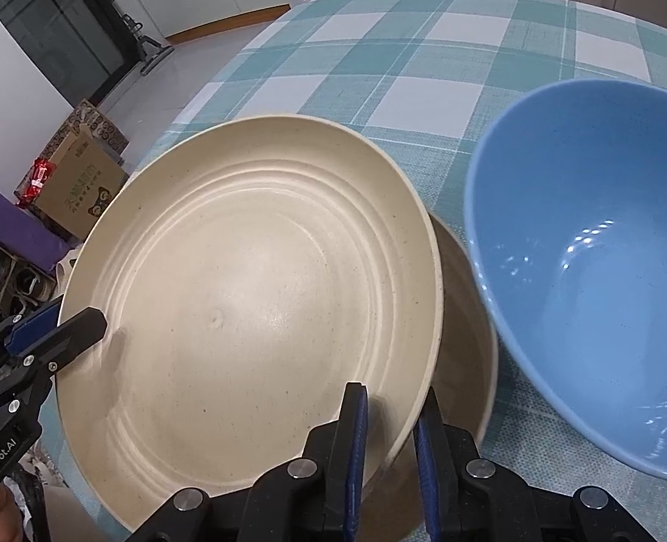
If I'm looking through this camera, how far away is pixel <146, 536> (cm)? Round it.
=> 5 centimetres
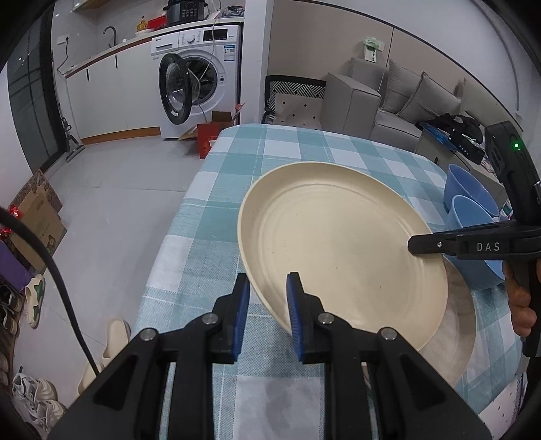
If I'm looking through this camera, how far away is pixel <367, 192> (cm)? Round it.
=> 22 centimetres
